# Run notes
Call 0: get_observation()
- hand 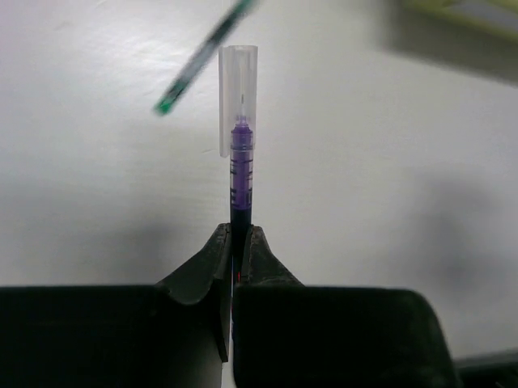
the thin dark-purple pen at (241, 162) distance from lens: 12.7 centimeters
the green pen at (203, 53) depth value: 23.3 centimeters
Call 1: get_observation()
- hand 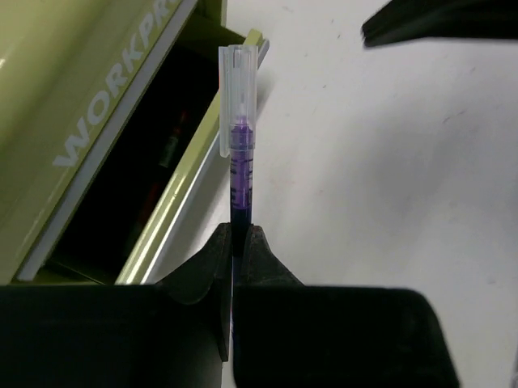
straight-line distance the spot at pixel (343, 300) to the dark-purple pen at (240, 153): 9.7 centimeters
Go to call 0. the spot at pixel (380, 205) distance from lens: 31.5 centimeters
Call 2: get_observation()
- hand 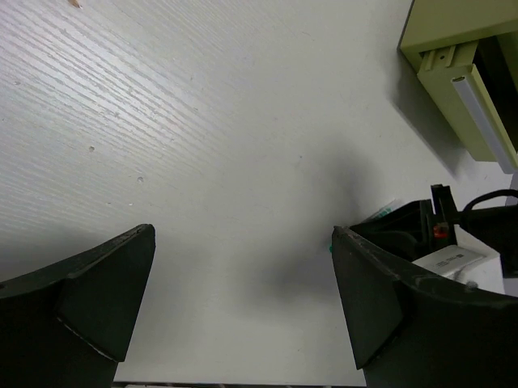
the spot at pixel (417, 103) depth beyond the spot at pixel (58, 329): 33.4 centimeters
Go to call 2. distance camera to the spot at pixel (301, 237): 30.7 centimeters
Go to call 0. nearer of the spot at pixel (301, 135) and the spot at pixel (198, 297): The spot at pixel (198, 297)
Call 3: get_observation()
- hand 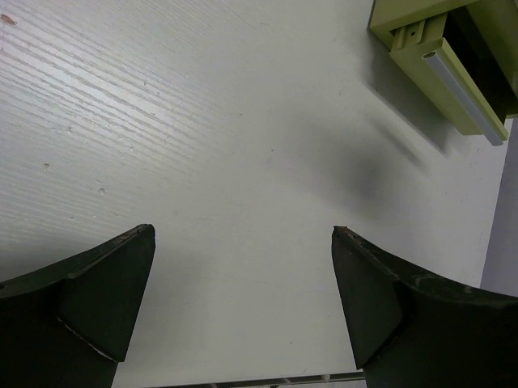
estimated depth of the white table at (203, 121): 24.5 centimeters
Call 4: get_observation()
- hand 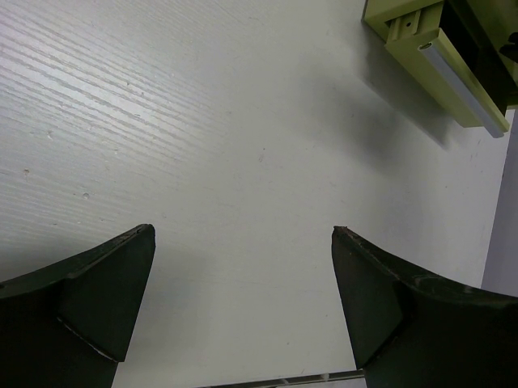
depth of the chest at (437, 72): 35.4 centimeters
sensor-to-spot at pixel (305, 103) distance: 30.7 centimeters
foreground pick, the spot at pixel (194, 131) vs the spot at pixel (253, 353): The spot at pixel (194, 131)
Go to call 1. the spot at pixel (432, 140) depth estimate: 36.0 centimeters
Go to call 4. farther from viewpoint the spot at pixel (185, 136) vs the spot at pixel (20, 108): The spot at pixel (185, 136)
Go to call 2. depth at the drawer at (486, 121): 36.6 centimeters
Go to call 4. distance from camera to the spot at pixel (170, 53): 22.5 centimeters
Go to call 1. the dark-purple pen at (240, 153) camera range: 12.5 centimeters
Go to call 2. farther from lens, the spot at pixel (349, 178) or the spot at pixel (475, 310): The spot at pixel (349, 178)
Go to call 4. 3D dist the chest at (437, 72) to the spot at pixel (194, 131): 29.0 centimeters
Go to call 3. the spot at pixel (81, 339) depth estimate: 8.8 centimeters
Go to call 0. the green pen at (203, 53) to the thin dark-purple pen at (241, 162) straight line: 14.4 centimeters
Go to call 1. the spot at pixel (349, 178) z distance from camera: 33.6 centimeters
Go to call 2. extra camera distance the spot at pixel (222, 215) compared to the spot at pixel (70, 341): 16.7 centimeters
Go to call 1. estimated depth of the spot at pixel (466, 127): 37.0 centimeters
